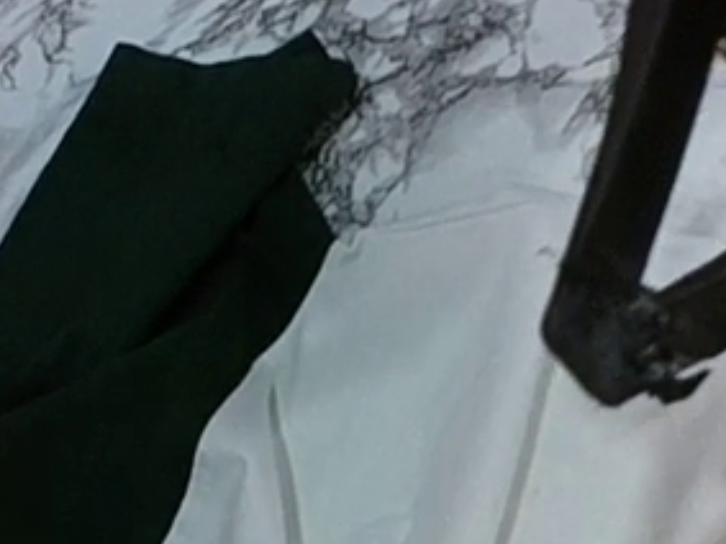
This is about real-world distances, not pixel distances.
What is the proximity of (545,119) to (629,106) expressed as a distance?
282 millimetres

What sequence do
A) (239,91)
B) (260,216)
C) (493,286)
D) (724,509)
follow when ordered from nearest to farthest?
1. (724,509)
2. (493,286)
3. (260,216)
4. (239,91)

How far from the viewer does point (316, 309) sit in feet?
1.094

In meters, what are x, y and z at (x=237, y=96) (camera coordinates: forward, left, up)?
(0.389, 0.056, 0.080)

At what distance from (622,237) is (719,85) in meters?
0.323

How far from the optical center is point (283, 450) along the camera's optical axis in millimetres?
309

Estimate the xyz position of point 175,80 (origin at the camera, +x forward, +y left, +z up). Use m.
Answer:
(0.405, 0.088, 0.092)

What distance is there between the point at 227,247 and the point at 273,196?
30mm

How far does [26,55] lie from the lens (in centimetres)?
43.6

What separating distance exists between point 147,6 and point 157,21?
0.015m

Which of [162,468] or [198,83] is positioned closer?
[162,468]

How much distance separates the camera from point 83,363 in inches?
12.92

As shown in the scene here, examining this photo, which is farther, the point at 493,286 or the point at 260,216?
the point at 260,216

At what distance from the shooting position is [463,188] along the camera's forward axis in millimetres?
368

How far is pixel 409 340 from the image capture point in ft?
1.066

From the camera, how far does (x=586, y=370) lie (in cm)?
10.8

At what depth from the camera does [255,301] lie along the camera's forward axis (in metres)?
0.336

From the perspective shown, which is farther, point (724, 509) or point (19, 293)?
point (19, 293)

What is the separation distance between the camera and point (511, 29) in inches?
16.34

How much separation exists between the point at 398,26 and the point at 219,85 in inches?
3.69

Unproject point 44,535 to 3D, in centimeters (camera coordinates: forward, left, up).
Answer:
(29.6, 11.6, -9.6)

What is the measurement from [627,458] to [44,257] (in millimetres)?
253

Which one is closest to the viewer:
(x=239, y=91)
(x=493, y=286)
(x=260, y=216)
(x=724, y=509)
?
(x=724, y=509)
